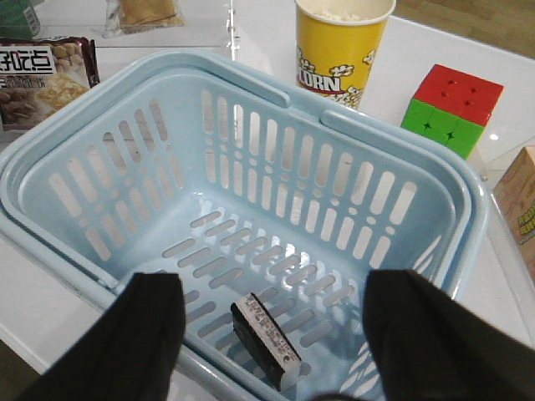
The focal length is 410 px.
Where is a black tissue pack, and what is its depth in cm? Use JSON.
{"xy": [265, 338], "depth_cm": 34.3}
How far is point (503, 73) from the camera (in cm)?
67.6
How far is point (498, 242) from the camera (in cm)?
47.5
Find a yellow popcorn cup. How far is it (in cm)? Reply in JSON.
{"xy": [342, 47], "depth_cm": 46.1}
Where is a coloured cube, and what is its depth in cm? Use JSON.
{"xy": [451, 104], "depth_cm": 48.5}
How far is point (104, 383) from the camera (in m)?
0.07
